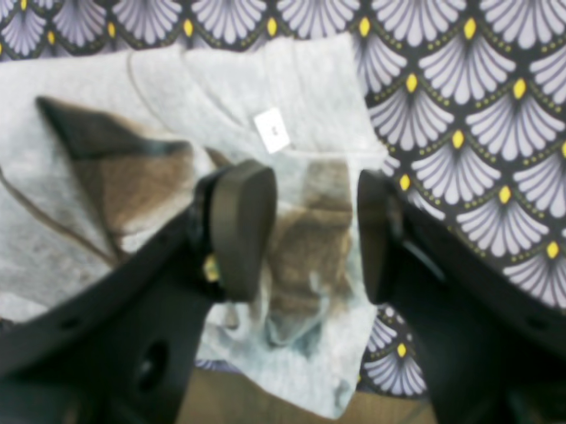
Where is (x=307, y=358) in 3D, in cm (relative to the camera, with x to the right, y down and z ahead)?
(1.1, 6.4, 14.0)

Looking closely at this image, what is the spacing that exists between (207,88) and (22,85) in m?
0.086

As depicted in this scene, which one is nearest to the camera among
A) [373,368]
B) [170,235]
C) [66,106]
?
[170,235]

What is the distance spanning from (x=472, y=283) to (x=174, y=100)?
11.7 centimetres

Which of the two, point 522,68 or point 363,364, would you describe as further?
point 363,364

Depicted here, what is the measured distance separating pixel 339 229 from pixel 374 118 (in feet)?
0.158

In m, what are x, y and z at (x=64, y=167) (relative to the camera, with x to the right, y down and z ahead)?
(-0.079, -0.016, 0.124)

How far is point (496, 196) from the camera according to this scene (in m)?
0.123

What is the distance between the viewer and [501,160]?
120 mm

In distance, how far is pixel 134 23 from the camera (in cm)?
15.0

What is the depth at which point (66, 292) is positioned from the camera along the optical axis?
159 millimetres

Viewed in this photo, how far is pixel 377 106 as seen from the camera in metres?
0.129

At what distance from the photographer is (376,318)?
0.149 m

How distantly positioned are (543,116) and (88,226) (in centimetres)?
18.2

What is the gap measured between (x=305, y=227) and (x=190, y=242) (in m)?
0.056

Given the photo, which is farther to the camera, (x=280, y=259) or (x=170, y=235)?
(x=280, y=259)

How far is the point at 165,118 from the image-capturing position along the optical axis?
0.424 feet

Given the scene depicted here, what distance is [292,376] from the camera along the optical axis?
14.2cm

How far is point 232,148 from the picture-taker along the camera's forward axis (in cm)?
12.6

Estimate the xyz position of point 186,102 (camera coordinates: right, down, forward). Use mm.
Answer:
(-36, -41, 125)

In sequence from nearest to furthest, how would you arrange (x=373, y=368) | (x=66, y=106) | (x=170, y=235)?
1. (x=170, y=235)
2. (x=66, y=106)
3. (x=373, y=368)

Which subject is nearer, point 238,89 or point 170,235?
point 170,235
